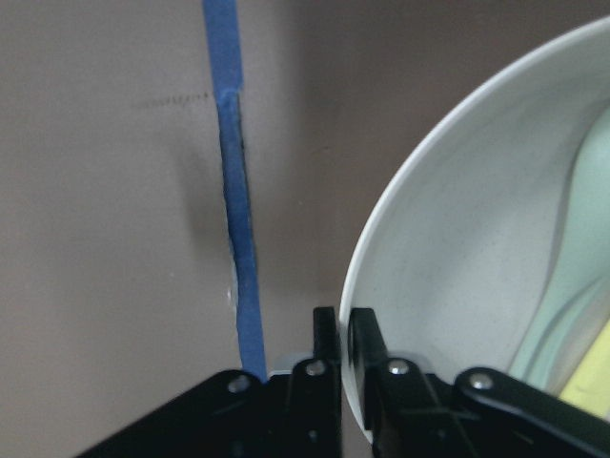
**Question:** If I'm looking through this camera, how far away is the spot at x=435, y=366?
**Answer:** The camera sees the spot at x=435, y=366 at a depth of 7.1 in.

**Question:** If I'm looking through this camera, how far away is the spot at x=62, y=429?
**Answer:** The camera sees the spot at x=62, y=429 at a depth of 7.6 in.

**Question:** If I'm looking through this camera, how far away is the spot at x=102, y=162?
**Answer:** The camera sees the spot at x=102, y=162 at a depth of 5.9 in.

**Question:** If I'm looking through this camera, how far away is the spot at x=549, y=184?
**Answer:** The camera sees the spot at x=549, y=184 at a depth of 6.1 in.

**Question:** If I'm looking through this camera, how far away is the spot at x=226, y=116?
**Answer:** The camera sees the spot at x=226, y=116 at a depth of 5.7 in.

**Question:** If I'm looking through this camera, how far away is the spot at x=29, y=394?
**Answer:** The camera sees the spot at x=29, y=394 at a depth of 7.2 in.

